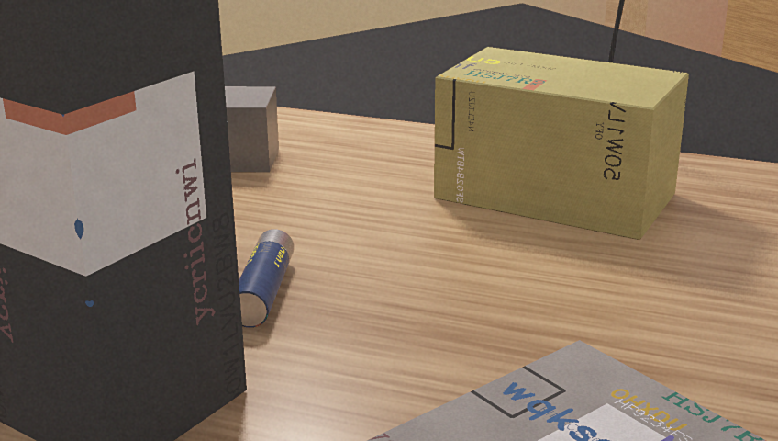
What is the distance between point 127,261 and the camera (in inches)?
13.67

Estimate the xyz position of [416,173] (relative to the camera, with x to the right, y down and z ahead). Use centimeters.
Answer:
(1.7, -2.8, 63.0)

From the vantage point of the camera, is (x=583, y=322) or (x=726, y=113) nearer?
(x=583, y=322)

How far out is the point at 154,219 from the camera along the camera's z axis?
35.3 cm

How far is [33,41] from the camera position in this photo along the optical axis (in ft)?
1.01

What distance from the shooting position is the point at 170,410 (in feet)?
1.25

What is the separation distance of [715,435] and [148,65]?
0.735 ft

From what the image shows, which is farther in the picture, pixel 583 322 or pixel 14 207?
pixel 583 322

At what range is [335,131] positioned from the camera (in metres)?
0.70

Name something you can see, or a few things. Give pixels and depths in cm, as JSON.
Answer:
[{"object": "box", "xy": [560, 139], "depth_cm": 54.3}]

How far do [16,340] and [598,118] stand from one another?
0.30 metres

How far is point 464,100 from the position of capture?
0.56 metres

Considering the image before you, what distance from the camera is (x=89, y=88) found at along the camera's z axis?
31.7 centimetres

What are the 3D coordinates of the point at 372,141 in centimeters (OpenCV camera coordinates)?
(-1.0, -5.1, 68.2)

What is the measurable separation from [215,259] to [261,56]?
20.10 inches

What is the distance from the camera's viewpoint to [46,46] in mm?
305

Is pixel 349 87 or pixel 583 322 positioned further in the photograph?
pixel 349 87

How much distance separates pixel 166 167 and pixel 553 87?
256 mm
